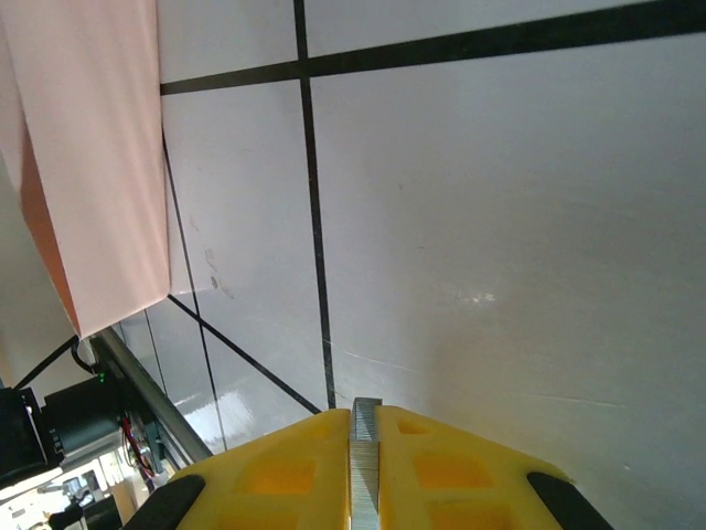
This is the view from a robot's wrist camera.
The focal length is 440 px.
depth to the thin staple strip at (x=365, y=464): 8.7 centimetres.
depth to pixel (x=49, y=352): 68.4 centimetres.
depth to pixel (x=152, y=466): 38.8 centimetres.
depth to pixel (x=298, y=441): 7.4 centimetres.
